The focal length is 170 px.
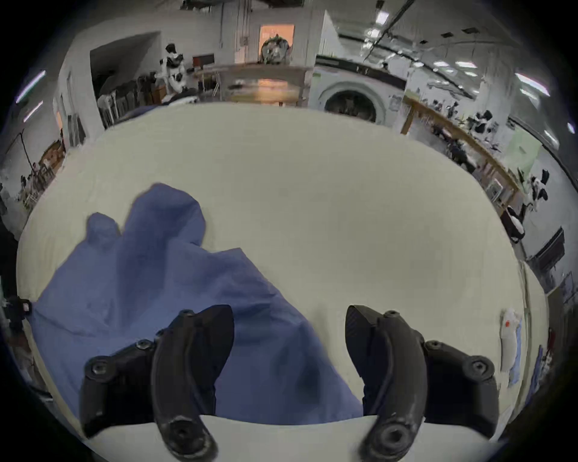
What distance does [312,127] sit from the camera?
1.339 ft

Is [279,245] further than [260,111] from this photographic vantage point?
No

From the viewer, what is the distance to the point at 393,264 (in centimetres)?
18.0

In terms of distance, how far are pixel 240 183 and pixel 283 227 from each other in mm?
102

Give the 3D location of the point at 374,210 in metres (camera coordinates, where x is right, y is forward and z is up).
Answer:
(0.126, 0.230, 0.030)

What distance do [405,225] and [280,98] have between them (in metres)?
1.49

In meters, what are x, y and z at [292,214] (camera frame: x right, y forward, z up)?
(0.005, 0.212, 0.020)

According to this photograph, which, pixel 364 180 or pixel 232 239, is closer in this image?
pixel 232 239

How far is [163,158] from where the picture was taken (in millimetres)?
282

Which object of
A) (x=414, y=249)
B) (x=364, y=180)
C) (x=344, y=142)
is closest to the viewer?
(x=414, y=249)

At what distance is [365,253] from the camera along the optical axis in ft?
0.61

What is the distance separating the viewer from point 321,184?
25.3cm

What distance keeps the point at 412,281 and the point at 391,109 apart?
3.787 feet

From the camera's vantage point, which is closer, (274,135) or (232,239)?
(232,239)

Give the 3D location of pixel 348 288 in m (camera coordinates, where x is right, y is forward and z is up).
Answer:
(0.061, 0.161, -0.058)

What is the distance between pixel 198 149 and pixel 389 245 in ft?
1.28

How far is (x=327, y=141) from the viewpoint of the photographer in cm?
35.5

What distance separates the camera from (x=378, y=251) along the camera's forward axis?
19.0 centimetres

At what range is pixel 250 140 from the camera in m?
0.33

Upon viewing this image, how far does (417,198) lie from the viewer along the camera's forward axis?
0.26 metres

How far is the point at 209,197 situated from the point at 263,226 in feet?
0.31

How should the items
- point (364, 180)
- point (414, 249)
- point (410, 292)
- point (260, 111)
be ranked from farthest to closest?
point (260, 111)
point (364, 180)
point (414, 249)
point (410, 292)

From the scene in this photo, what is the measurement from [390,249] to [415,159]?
1.254 ft
